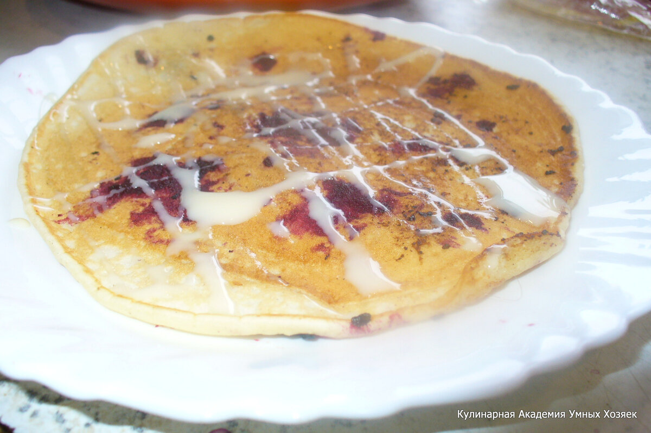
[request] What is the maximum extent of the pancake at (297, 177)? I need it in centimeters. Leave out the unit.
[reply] 18.5
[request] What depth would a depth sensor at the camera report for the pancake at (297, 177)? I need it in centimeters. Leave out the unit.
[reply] 18.0
